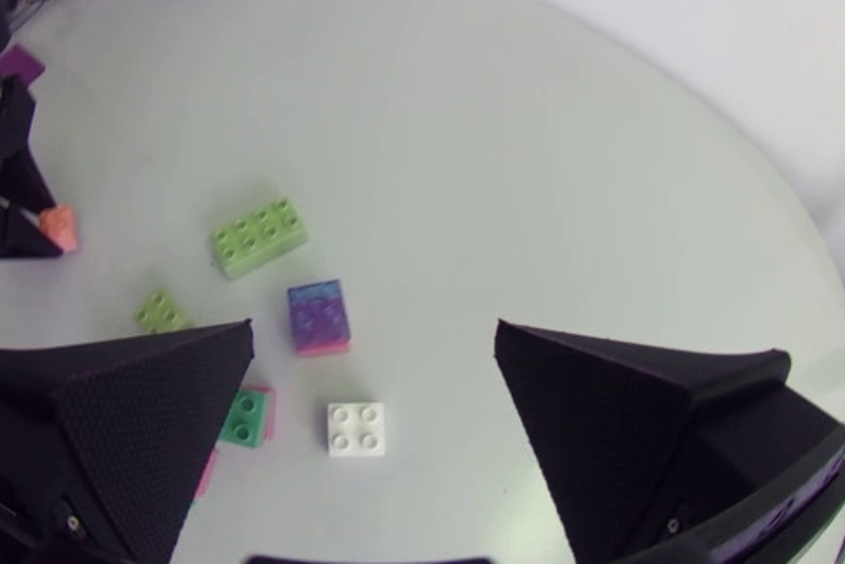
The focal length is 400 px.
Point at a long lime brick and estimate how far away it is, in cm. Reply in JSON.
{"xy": [257, 236], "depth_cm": 26.1}
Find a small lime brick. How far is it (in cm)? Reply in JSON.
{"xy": [159, 309], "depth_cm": 22.9}
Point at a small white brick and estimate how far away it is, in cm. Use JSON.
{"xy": [358, 430], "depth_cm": 20.3}
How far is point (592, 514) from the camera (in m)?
0.059
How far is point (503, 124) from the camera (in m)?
0.360
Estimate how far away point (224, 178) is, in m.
0.309
